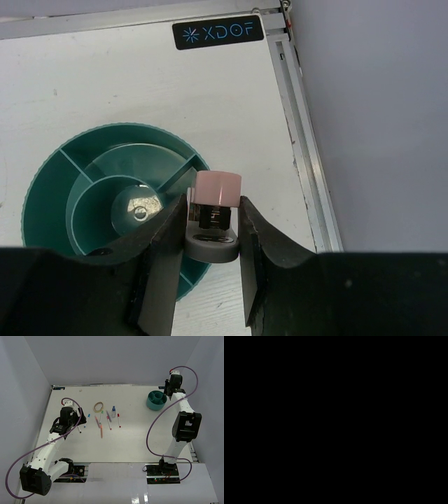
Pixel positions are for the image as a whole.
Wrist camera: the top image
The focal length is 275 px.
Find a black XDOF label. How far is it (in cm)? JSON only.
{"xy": [218, 33], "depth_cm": 33.7}
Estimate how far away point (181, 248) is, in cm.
13.7
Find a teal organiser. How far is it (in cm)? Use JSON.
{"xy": [49, 203], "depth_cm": 22.6}
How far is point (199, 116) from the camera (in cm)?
32.3
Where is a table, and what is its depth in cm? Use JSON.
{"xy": [106, 91], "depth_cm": 31.0}
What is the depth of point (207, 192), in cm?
13.4
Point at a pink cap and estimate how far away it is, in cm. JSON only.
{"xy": [218, 188], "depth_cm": 13.4}
